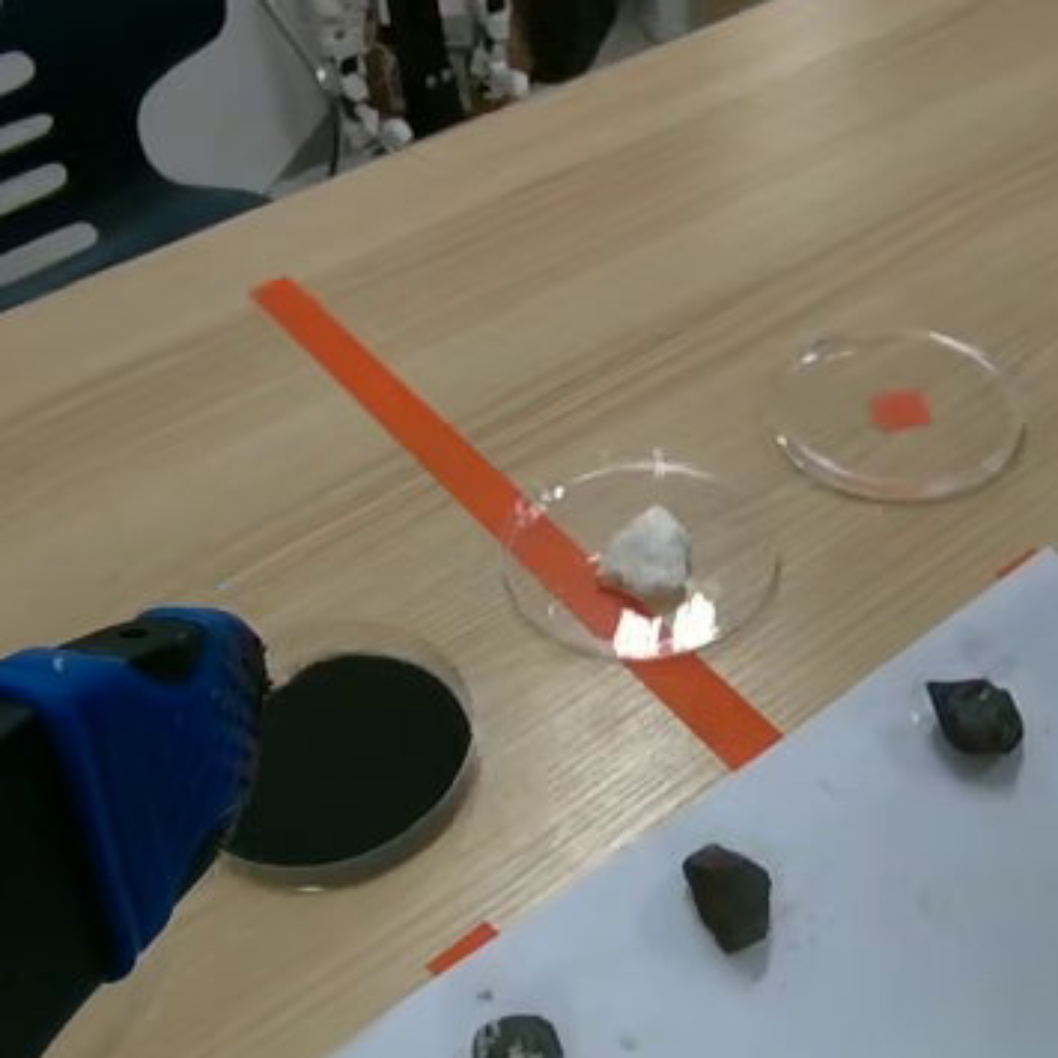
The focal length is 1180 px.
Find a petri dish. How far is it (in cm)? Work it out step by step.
Location: (904, 415)
Edges: (773, 415), (1020, 415)
Size in the image = 1020 - 773 = 247 px
Physical size ≈ 9.0 cm
Depth = focal length * physical size / size in the image = 1180 * 9.0 / 247 = 43.0 cm
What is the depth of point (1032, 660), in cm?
35.7
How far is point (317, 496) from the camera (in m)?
0.42
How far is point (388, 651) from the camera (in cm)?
37.3
